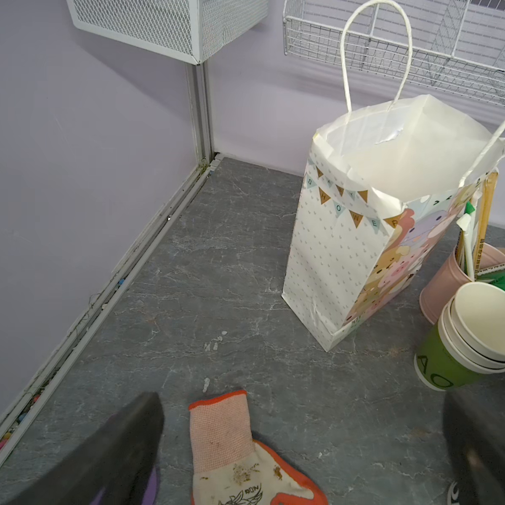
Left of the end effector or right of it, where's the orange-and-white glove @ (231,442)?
left
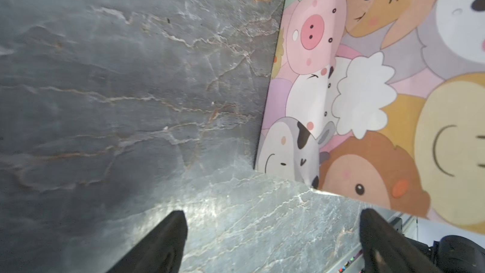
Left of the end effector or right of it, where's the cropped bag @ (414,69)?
right
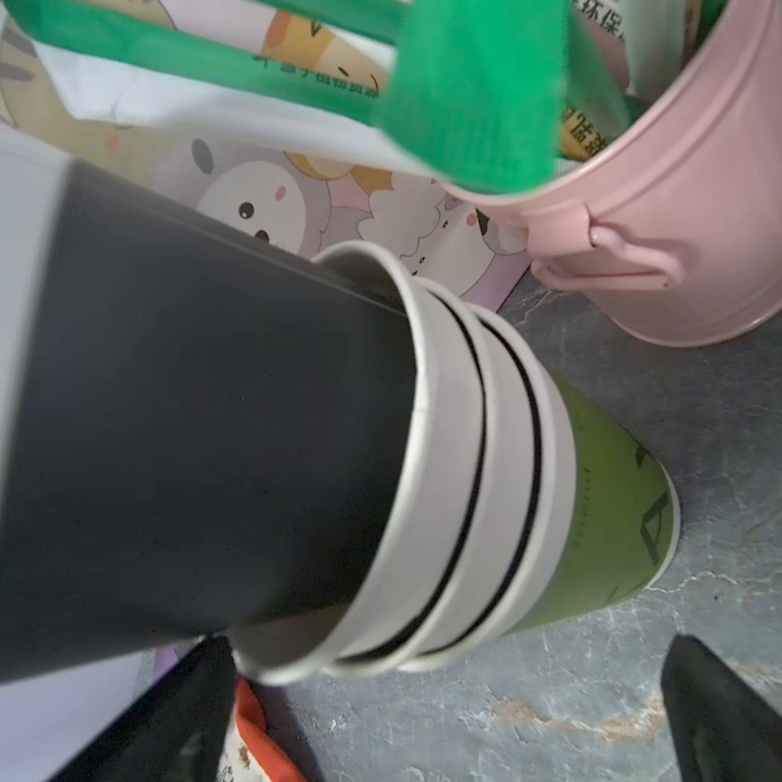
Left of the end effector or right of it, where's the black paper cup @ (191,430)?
left
